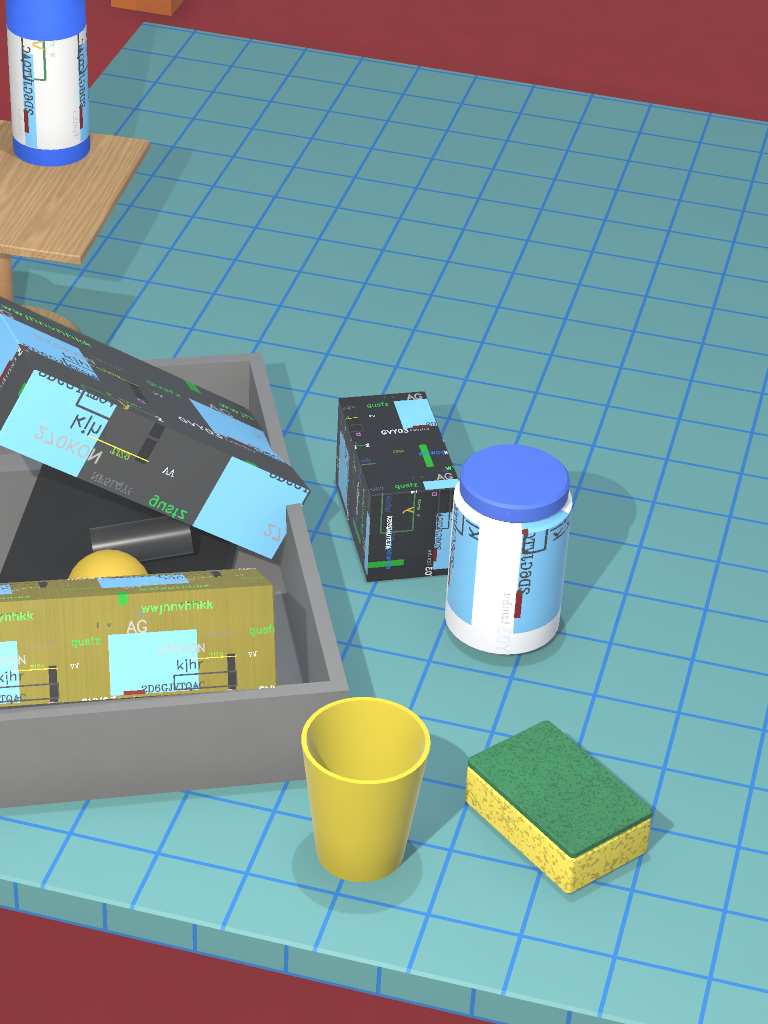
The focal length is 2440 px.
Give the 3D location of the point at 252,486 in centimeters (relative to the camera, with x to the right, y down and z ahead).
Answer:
(-9.2, -1.8, 171.4)

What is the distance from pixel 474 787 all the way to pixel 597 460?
415 millimetres

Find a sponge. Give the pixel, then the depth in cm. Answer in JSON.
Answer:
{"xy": [558, 805], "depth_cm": 154.9}

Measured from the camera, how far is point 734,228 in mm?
2221

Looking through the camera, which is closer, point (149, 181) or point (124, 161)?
point (124, 161)

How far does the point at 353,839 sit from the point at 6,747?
0.755ft

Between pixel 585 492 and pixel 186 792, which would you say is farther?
pixel 585 492

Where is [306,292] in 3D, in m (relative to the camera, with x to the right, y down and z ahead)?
(-0.067, -0.189, 2.101)

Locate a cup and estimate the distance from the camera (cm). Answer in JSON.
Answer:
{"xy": [359, 809], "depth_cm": 149.0}

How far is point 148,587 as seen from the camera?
5.144 feet

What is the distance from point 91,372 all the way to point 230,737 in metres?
0.291

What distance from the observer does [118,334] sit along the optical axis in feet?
6.677

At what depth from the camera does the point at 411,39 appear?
3.861 m

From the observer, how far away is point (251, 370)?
1.869m

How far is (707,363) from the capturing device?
2039mm

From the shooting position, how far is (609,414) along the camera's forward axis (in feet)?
6.469

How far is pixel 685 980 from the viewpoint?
1485 mm

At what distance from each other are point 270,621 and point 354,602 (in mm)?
205

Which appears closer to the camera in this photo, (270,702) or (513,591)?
(270,702)
